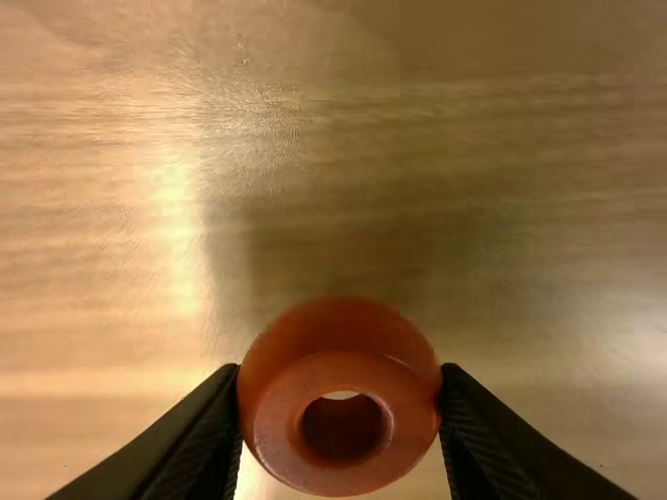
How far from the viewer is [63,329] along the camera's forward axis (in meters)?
0.105

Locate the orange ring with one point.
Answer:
(339, 343)

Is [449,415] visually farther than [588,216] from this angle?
No

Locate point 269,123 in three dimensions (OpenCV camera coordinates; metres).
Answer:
(-0.015, -0.027, 0.090)

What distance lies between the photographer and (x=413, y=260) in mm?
105

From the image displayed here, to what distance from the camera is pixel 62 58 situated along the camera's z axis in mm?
82

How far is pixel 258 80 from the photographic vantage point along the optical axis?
0.283 feet

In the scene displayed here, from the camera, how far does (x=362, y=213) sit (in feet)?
0.324

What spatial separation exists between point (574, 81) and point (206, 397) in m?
0.102

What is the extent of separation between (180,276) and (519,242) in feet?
0.284

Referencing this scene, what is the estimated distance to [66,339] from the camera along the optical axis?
0.348 feet

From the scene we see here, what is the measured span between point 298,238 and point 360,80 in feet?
0.127

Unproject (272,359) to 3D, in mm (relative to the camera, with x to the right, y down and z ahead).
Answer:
(-12, 22, 78)

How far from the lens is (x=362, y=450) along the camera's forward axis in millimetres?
84

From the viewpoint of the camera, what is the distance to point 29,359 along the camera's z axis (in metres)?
0.108

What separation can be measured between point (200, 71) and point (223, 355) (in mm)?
72

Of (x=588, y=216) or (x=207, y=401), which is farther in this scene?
(x=588, y=216)
